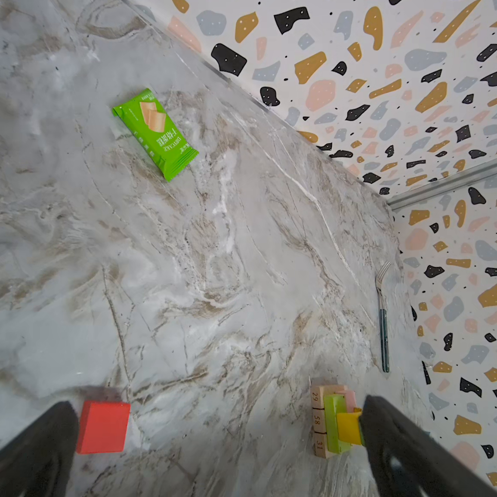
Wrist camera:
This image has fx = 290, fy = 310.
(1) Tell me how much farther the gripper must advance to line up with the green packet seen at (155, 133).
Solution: 25.5 centimetres
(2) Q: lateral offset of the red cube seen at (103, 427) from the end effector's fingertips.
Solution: 8.1 centimetres to the left
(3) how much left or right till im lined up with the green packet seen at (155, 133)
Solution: 6.4 centimetres to the left
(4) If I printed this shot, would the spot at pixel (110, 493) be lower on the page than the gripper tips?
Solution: Yes
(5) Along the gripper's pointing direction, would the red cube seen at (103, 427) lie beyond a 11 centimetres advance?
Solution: No
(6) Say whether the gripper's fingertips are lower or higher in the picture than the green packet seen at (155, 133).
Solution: Lower
